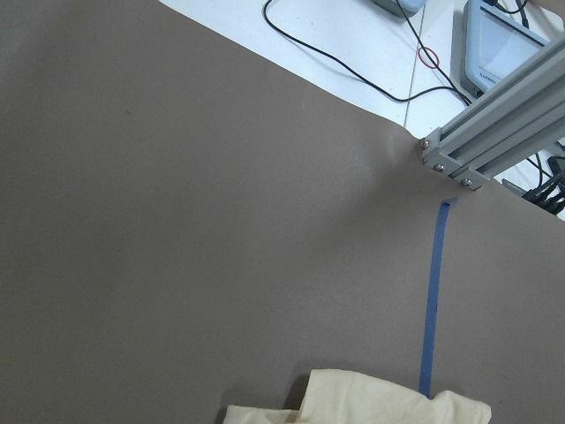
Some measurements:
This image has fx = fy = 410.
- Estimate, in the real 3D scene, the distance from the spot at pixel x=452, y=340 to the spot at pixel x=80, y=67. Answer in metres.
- 0.354 m
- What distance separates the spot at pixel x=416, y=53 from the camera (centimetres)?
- 64.3 cm
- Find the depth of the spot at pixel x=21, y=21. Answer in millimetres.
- 294 mm
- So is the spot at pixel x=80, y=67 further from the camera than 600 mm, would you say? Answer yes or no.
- no
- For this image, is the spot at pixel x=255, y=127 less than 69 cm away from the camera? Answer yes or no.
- yes
